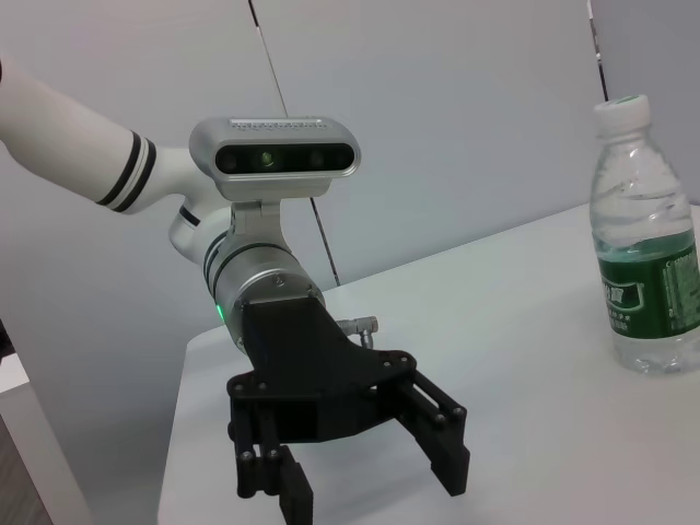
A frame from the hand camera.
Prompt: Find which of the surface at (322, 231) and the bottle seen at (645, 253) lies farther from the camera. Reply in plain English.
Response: the surface at (322, 231)

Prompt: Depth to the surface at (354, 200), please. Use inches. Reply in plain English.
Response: Depth: 33.0 inches.

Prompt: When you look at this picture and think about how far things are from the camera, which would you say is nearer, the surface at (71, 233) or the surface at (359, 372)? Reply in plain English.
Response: It's the surface at (359, 372).

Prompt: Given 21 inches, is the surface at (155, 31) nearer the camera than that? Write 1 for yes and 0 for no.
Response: 0

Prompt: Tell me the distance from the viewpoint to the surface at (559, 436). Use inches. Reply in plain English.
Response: 16.0 inches.

